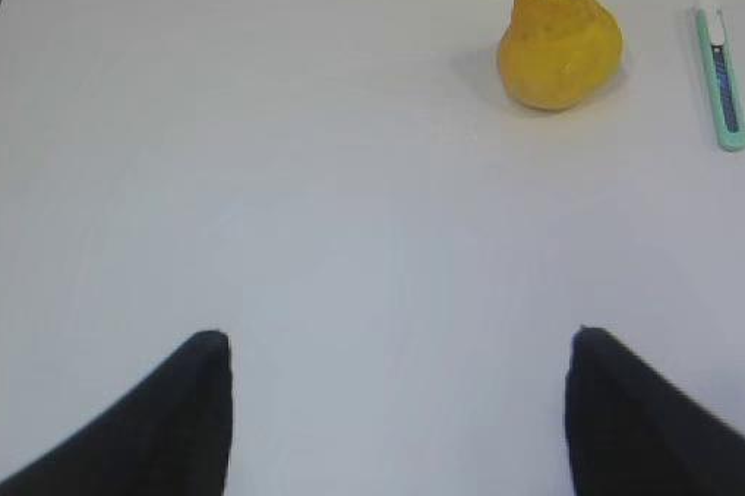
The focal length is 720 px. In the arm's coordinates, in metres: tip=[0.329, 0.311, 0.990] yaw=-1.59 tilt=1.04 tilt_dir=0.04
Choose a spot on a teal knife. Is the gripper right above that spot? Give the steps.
Teal knife: at (719, 76)
Going straight down, the gripper lands: below the picture
Gap right in the picture ~ 0.185 m
Gap up in the picture ~ 0.287 m
Picture right, in the arm's axes = (cos(yaw), sin(yaw)) = (cos(-1.59), sin(-1.59)) = (-0.019, -1.000)
Picture up, in the arm's axes = (-sin(yaw), cos(yaw)) = (1.000, -0.019)
Move = gap right * picture right + gap up * picture up = 0.185 * (-0.019, -1.000) + 0.287 * (1.000, -0.019) = (0.283, -0.190) m
New position = tip + move = (0.329, 0.311) + (0.283, -0.190) = (0.612, 0.121) m
Distance to move = sqrt(0.283**2 + (-0.190)**2) = 0.341 m
Lined up (within 0.02 m)? 0.341 >= 0.02, so no
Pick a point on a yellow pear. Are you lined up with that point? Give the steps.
Yellow pear: at (558, 47)
Going straight down, the gripper lands: below the picture
Gap right in the picture ~ 0.080 m
Gap up in the picture ~ 0.273 m
Picture right, in the arm's axes = (cos(yaw), sin(yaw)) = (cos(-1.59), sin(-1.59)) = (-0.019, -1.000)
Picture up, in the arm's axes = (-sin(yaw), cos(yaw)) = (1.000, -0.019)
Move = gap right * picture right + gap up * picture up = 0.080 * (-0.019, -1.000) + 0.273 * (1.000, -0.019) = (0.271, -0.085) m
New position = tip + move = (0.329, 0.311) + (0.271, -0.085) = (0.600, 0.226) m
Distance to move = sqrt(0.271**2 + (-0.085)**2) = 0.284 m
Lined up (within 0.02 m)? 0.284 >= 0.02, so no
